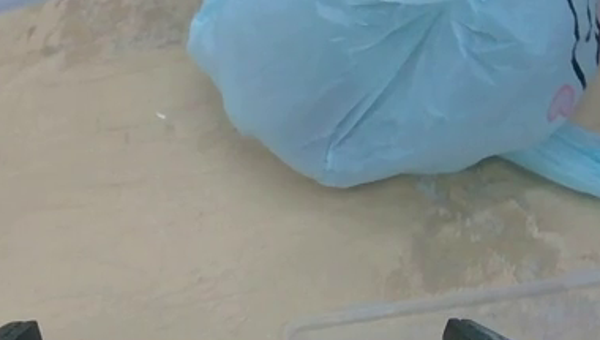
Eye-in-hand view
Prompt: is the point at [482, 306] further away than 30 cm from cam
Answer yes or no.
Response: Yes

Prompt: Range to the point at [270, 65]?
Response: 33.0 cm

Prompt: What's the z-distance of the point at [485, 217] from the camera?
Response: 39.3 cm

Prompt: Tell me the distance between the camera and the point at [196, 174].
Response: 41.3 cm

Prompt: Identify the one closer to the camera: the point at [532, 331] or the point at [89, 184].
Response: The point at [532, 331]

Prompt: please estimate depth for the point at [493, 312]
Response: 35.9 cm

